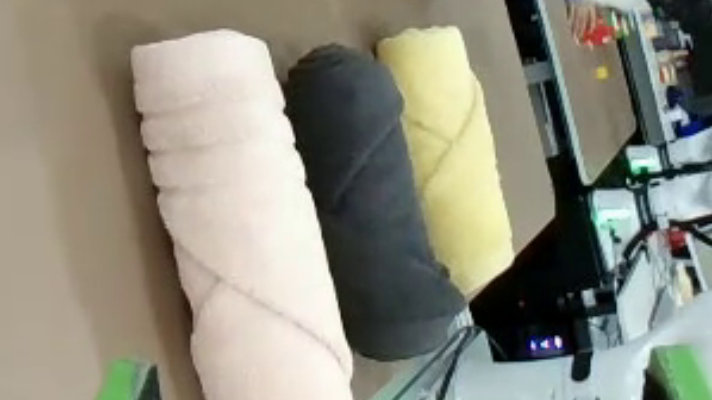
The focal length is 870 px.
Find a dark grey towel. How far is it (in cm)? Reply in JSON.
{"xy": [401, 301], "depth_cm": 53.9}
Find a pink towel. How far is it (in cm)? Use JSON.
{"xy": [227, 167], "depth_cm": 40.2}
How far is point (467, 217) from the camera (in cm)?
70.3
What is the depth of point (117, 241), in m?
0.40
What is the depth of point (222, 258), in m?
0.40
